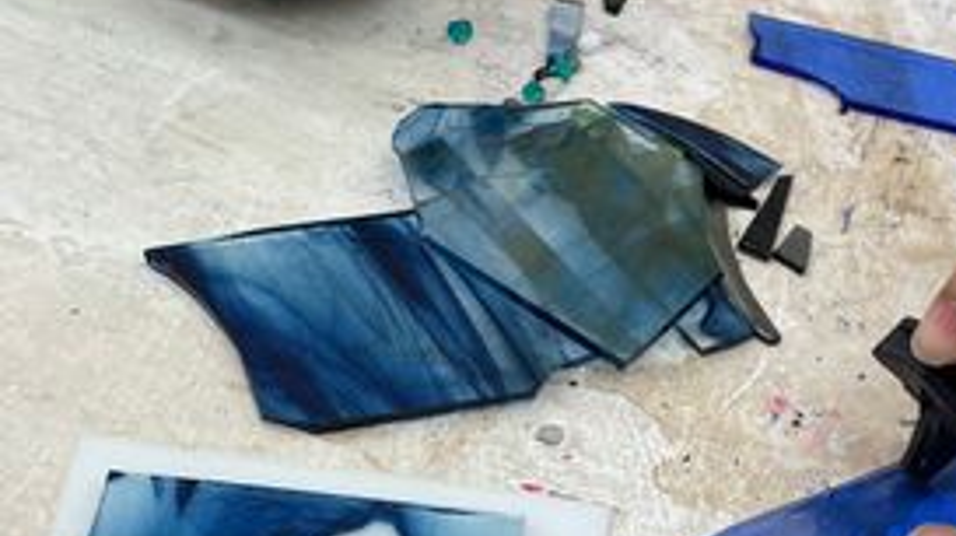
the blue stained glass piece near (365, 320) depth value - 48.1 centimetres
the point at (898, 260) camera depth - 53.6 centimetres
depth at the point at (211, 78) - 51.6 centimetres
